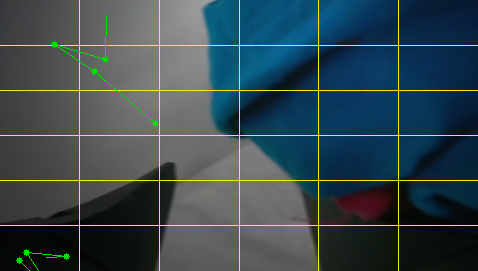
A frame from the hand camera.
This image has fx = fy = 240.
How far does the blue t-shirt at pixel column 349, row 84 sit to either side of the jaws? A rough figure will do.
3cm to the right.
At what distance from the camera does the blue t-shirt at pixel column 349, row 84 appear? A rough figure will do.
7cm.
